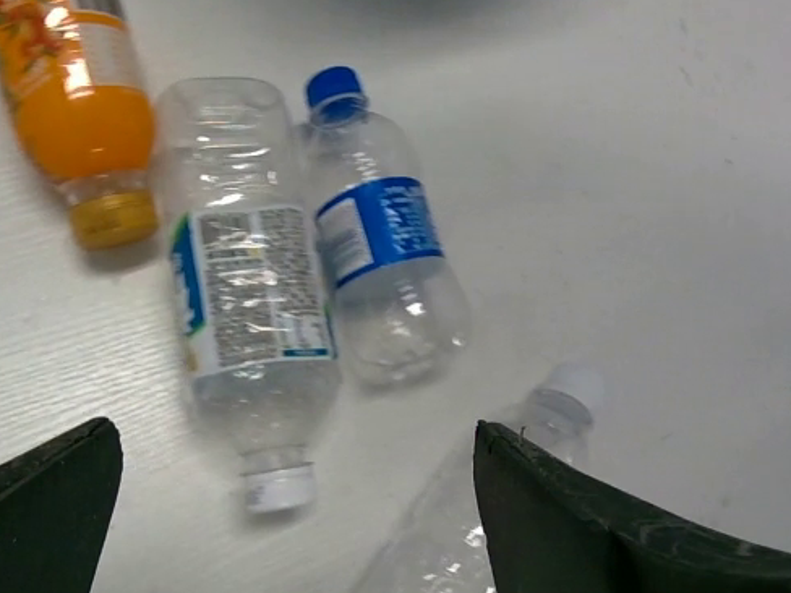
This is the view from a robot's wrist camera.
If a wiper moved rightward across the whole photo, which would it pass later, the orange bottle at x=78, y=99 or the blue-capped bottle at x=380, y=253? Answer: The blue-capped bottle.
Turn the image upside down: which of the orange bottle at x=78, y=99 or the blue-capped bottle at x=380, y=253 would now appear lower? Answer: The orange bottle.
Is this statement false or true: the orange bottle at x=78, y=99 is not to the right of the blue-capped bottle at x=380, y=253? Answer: True.
